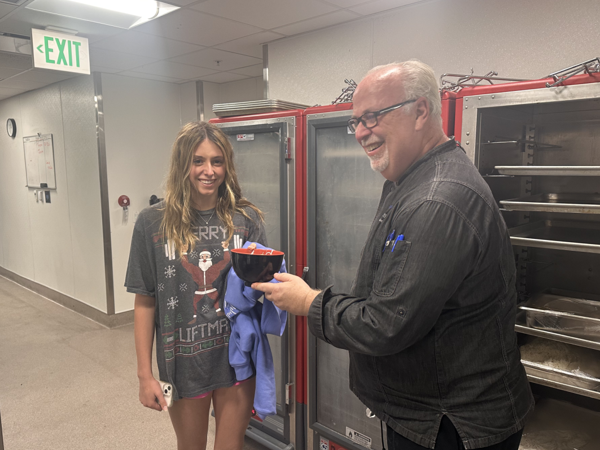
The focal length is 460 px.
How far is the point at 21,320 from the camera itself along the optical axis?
188 inches

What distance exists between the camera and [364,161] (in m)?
1.97

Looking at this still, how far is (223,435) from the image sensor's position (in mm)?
1666

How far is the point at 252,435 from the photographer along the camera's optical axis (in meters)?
2.52

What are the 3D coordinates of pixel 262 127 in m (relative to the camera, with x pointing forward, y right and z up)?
(2.28, -0.19, 0.48)

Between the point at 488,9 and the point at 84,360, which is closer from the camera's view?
the point at 488,9

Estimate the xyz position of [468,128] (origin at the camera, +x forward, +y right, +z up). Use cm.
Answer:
(158, 57, 33)

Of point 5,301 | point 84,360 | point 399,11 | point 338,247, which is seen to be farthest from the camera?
point 5,301

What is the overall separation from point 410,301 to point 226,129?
1696mm

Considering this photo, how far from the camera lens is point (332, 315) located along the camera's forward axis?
1173 millimetres

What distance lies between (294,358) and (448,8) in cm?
191

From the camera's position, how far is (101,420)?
2.90m

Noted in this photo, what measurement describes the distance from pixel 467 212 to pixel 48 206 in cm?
534

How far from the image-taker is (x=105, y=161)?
4362 mm

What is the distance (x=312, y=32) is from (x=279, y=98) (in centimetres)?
50

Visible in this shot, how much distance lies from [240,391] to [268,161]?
44.6 inches

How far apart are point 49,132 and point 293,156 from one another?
3.98 meters

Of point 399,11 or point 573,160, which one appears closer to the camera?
point 573,160

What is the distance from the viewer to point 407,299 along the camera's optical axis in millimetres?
1037

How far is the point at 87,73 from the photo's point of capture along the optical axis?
320 cm

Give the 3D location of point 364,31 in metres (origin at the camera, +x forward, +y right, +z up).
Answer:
(2.69, 0.37, 1.12)

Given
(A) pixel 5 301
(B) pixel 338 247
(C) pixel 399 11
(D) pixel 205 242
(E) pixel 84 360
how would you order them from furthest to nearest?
(A) pixel 5 301 → (E) pixel 84 360 → (C) pixel 399 11 → (B) pixel 338 247 → (D) pixel 205 242

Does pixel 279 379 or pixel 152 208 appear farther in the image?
pixel 279 379
